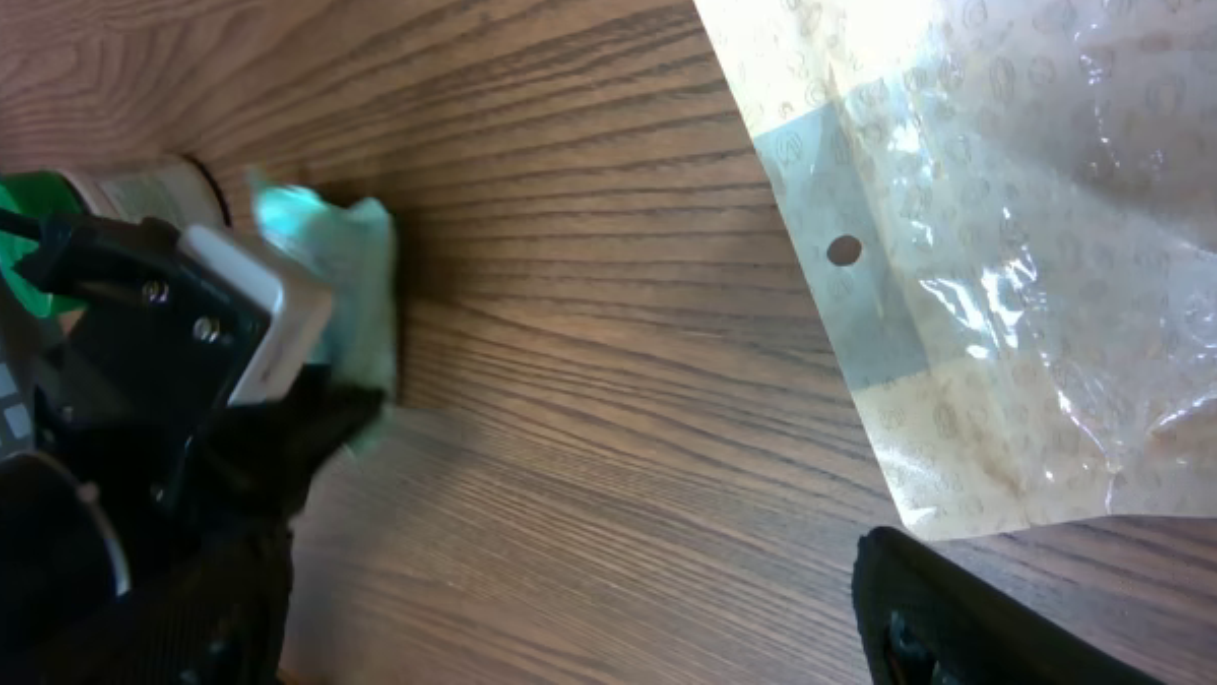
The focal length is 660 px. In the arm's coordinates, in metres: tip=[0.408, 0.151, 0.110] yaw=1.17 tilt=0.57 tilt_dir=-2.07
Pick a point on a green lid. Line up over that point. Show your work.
Green lid: pixel (33, 194)
Spot straight below the gripper: (809, 311)
Gap right in the picture ~ -0.316 m
Gap up in the picture ~ 0.013 m
Picture right, in the arm's axes = (cos(yaw), sin(yaw)) = (cos(1.17), sin(1.17)) = (0.390, 0.921)
Picture up, in the arm's axes = (-sin(yaw), cos(yaw)) = (-0.921, 0.390)
Move = gap right * picture right + gap up * picture up = -0.316 * (0.390, 0.921) + 0.013 * (-0.921, 0.390) = (-0.135, -0.286) m
Target = tip + move = (0.408, 0.151) + (-0.135, -0.286) = (0.273, -0.135) m
Distance to move = sqrt((-0.135)**2 + (-0.286)**2) = 0.316 m
Lined up already (within 0.02 m)? 0.316 >= 0.02, so no
